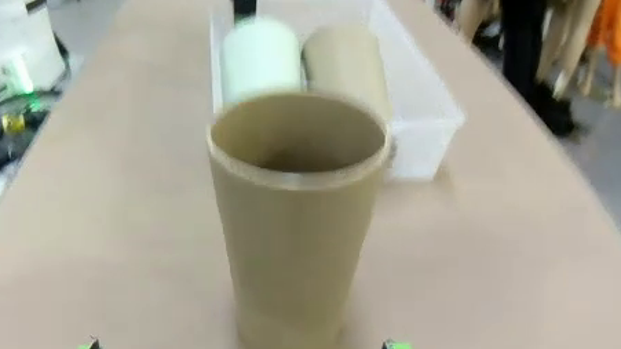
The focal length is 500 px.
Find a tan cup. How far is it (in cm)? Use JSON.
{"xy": [298, 159], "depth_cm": 27.9}
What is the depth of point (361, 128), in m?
0.245
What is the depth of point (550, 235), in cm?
38.4
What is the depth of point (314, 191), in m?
0.199
